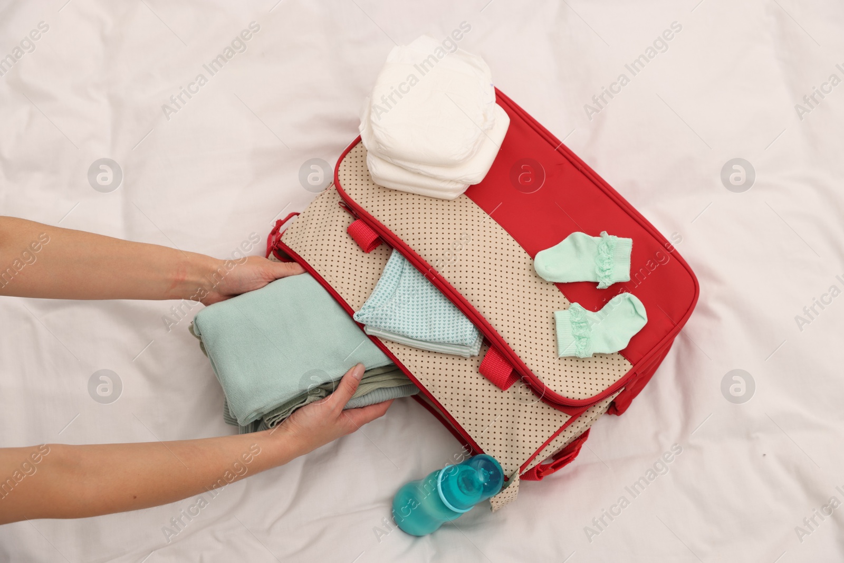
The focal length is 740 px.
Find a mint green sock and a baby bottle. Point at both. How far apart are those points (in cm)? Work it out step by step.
Mint green sock: at (586, 260), depth: about 77.7 cm
Baby bottle: at (447, 494), depth: about 76.2 cm
Offset in the image plane: about 28.2 cm
Depth offset = 77.7 - 76.2 = 1.5 cm
Total distance = sqrt(offset in the image plane^2 + depth offset^2) = sqrt(28.2^2 + 1.5^2) = 28.2 cm
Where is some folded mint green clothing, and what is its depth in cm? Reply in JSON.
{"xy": [281, 344], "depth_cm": 76.8}
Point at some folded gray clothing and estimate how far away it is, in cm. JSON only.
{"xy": [361, 398], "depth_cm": 80.4}
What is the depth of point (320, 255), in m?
0.81
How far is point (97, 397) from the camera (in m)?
0.84
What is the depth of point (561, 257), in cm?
78.0
